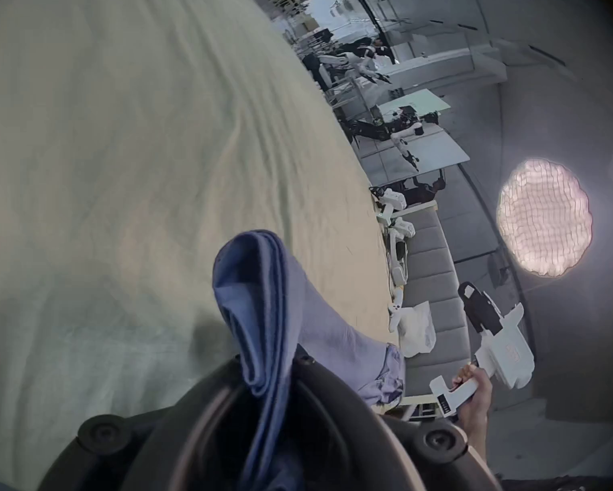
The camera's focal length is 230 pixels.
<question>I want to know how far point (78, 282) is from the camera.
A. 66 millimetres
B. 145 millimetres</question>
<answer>A. 66 millimetres</answer>
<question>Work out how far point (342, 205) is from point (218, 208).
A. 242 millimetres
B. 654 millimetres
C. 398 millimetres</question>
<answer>C. 398 millimetres</answer>
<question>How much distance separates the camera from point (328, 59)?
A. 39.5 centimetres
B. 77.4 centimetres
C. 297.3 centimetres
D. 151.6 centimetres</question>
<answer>C. 297.3 centimetres</answer>
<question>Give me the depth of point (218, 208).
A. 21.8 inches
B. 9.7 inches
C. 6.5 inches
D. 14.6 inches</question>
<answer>C. 6.5 inches</answer>
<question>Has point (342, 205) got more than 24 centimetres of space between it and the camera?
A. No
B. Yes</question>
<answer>B. Yes</answer>
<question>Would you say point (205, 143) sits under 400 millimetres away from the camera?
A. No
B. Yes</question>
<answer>B. Yes</answer>
